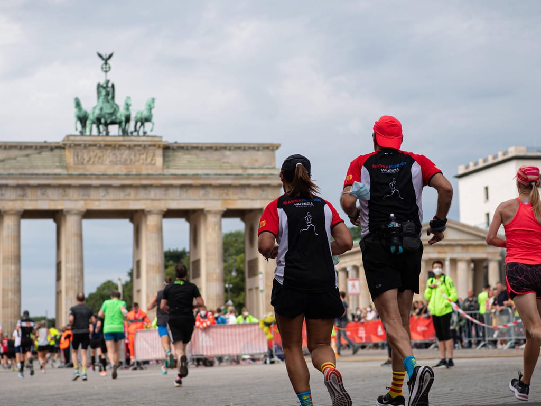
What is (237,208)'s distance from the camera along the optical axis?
76.6 metres

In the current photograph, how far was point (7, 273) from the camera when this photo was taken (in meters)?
71.2

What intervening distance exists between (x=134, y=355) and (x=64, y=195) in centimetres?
4367

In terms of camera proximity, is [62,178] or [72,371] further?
[62,178]

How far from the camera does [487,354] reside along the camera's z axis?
83.5 ft

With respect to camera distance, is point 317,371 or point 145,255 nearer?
point 317,371

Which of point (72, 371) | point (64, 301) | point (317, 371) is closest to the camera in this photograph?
point (317, 371)

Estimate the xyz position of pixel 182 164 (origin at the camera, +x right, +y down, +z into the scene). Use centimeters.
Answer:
(-653, -283, 7630)

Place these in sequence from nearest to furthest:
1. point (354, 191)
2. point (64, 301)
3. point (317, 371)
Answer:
point (354, 191) < point (317, 371) < point (64, 301)

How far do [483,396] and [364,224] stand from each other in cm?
366

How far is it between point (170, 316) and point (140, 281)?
59063mm

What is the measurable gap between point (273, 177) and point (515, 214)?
65.7 metres

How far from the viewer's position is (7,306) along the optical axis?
7078 centimetres

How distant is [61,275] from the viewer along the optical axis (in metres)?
74.2

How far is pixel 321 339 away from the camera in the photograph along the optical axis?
8.45 m

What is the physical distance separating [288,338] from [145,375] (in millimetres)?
17141

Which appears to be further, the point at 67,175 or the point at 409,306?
the point at 67,175

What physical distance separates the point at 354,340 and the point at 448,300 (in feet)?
64.0

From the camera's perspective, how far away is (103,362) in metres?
24.9

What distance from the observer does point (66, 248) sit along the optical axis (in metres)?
73.0

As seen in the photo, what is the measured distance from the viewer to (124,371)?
29134 millimetres

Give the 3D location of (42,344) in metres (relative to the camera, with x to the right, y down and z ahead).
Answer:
(-8.03, 4.98, 36.43)

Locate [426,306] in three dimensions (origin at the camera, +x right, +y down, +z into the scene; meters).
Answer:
(5.56, 3.69, 36.95)
